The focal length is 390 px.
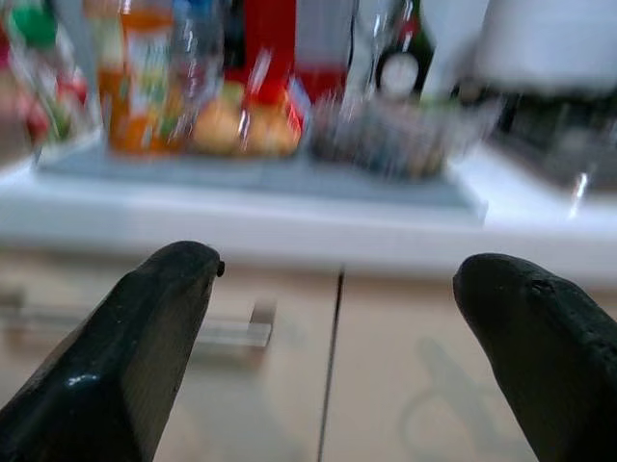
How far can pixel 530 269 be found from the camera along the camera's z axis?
81 mm

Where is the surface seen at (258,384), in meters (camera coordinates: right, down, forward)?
(-0.039, 0.127, 0.310)

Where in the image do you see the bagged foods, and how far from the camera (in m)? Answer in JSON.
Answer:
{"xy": [242, 125], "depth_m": 0.261}

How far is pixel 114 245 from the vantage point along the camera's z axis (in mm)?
240

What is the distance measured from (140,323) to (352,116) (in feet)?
0.684

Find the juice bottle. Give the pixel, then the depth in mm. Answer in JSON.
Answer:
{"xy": [145, 82], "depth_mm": 247}

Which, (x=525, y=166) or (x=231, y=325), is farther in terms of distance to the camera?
(x=525, y=166)

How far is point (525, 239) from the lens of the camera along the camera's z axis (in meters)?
0.228

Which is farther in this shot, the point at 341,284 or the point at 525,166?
the point at 525,166

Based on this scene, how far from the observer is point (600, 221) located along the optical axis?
253 millimetres

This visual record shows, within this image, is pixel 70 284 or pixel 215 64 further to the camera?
pixel 215 64

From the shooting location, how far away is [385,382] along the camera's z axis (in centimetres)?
30.6

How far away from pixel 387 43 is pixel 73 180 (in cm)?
51.1

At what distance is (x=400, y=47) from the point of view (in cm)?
59.7

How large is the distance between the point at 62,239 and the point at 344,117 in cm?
19.0

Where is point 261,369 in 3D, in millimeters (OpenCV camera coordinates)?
(-35, 111, 302)

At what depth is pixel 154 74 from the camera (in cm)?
24.9

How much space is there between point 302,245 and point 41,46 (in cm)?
24.9

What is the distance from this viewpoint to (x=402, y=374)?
30.1cm
